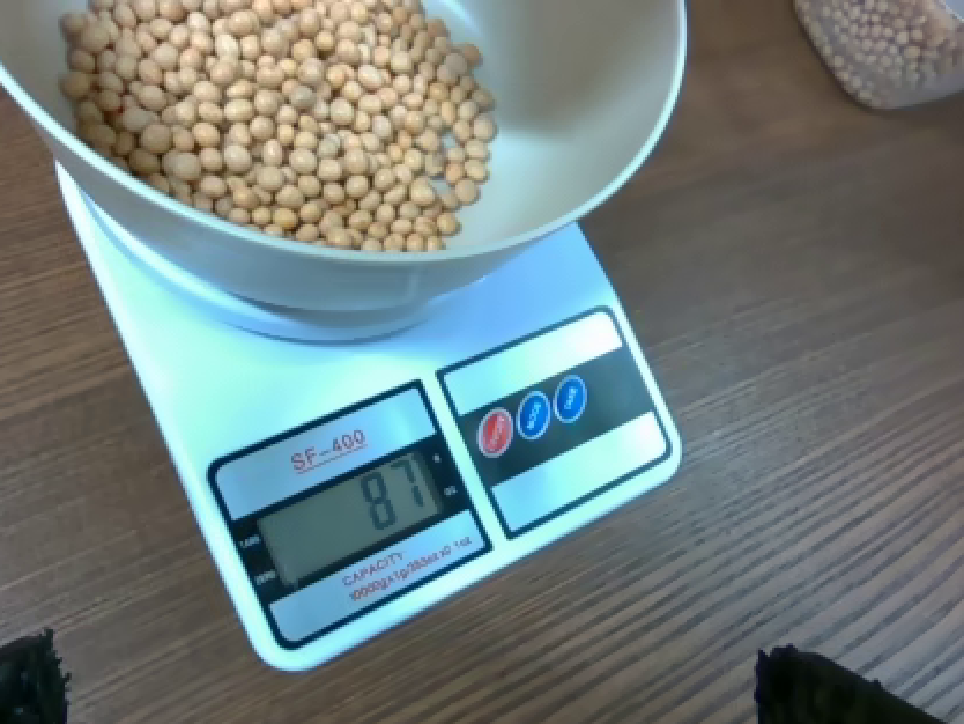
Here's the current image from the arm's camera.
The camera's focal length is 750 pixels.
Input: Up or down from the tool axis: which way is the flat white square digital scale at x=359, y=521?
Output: down
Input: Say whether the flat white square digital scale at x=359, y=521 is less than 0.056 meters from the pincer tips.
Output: nope
